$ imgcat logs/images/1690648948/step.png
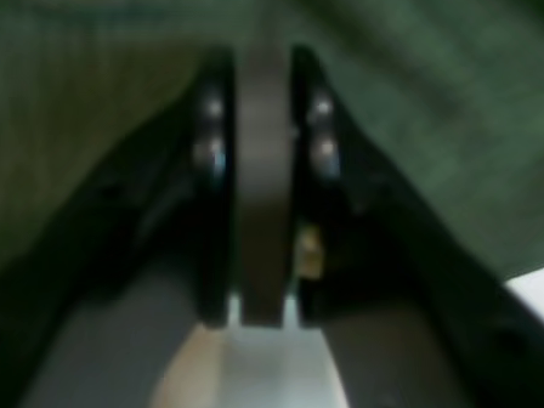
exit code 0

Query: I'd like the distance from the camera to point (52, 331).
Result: The camera is 6.4 centimeters from point (52, 331).
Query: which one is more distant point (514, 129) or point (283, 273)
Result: Probably point (514, 129).
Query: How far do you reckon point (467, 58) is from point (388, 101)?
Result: 1.6 centimeters
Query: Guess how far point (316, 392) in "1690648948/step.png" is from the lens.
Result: Point (316, 392) in "1690648948/step.png" sits about 12.2 centimeters away.
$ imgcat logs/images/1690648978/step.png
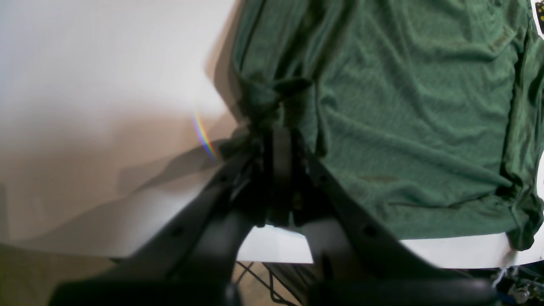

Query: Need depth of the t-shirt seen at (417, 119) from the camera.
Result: Close to 20.2 centimeters.
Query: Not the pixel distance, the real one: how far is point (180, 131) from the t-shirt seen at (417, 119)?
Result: ~19.2 centimeters
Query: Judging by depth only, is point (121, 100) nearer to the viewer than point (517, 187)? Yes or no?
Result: yes
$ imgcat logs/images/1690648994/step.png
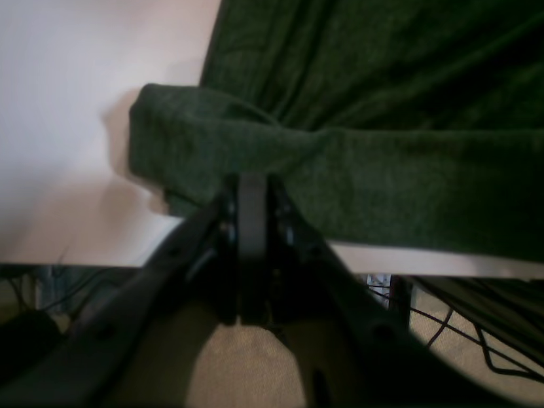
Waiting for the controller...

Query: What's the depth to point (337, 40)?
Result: Roughly 17.3 centimeters.
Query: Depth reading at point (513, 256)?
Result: 18.2 centimeters.
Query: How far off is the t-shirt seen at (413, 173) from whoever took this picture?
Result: Approximately 17.2 centimeters.
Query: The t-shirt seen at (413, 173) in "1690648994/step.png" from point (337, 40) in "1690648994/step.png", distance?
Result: Close to 7.2 centimeters.
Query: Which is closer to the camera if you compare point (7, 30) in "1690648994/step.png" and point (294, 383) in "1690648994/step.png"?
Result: Point (7, 30) in "1690648994/step.png", I think.
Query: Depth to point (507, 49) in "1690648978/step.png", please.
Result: Roughly 27.9 centimeters from the viewpoint.
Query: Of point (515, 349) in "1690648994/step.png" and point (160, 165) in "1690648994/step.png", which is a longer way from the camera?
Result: Point (515, 349) in "1690648994/step.png", it's more distant.
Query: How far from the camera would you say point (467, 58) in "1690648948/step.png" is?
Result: It's 11.8 centimeters away.
